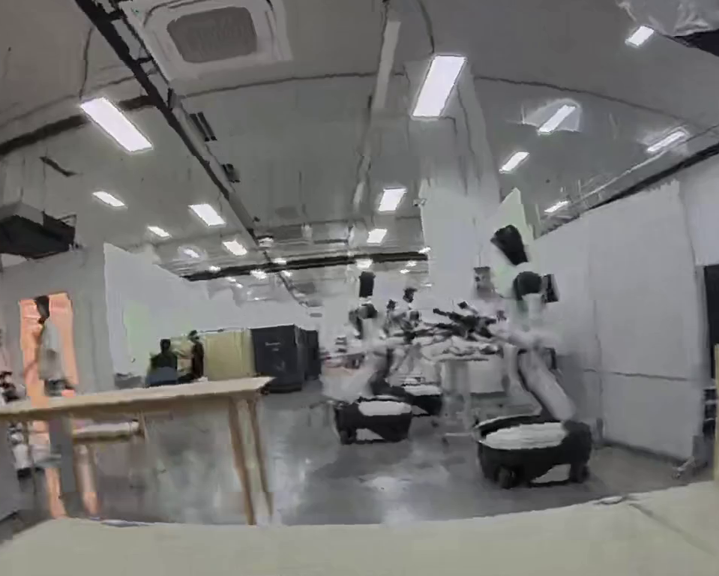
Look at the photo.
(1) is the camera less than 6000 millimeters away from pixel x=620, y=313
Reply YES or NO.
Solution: YES
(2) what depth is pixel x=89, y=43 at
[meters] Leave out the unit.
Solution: 4.118
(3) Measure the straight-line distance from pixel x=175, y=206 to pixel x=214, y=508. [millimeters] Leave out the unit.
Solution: 7345
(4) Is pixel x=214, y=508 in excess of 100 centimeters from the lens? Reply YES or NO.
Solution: YES
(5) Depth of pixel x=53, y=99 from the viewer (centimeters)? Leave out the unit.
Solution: 475.0
